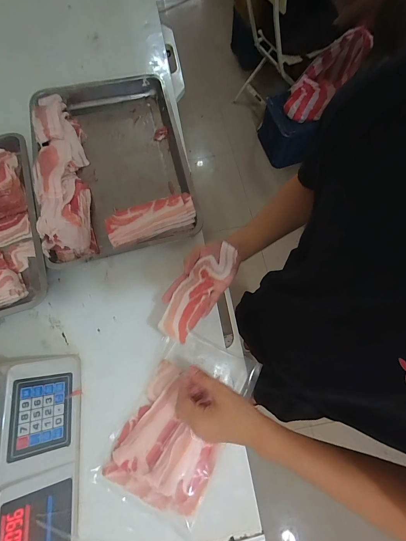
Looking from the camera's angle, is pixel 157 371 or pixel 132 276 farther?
pixel 132 276

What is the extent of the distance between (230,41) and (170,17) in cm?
55.0

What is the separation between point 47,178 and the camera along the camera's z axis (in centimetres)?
56.3

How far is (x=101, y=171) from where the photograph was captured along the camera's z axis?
633 millimetres

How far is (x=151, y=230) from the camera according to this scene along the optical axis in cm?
54.0

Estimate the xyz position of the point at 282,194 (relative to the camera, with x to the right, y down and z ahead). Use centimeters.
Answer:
(15.4, -14.7, 51.0)

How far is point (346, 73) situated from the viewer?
1.317 m

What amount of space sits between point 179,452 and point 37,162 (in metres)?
0.649

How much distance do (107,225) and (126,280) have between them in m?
0.125

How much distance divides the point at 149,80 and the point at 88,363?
0.690 metres

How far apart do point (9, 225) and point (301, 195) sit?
63.4 cm

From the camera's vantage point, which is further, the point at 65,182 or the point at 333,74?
the point at 333,74

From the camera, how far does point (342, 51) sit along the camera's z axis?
1.295 m

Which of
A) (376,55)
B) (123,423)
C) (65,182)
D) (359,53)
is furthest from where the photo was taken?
(376,55)

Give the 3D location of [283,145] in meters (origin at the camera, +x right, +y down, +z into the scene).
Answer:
(0.472, -0.735, 1.545)

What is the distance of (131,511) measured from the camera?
1.457ft

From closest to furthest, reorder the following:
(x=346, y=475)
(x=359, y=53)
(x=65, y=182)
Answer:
(x=346, y=475) → (x=65, y=182) → (x=359, y=53)

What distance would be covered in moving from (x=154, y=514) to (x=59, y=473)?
17.1cm

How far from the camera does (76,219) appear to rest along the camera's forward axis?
21.53 inches

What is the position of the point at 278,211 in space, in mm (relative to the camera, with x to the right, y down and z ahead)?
(149, -117, 522)

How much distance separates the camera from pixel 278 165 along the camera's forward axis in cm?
163.8

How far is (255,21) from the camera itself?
1.384m
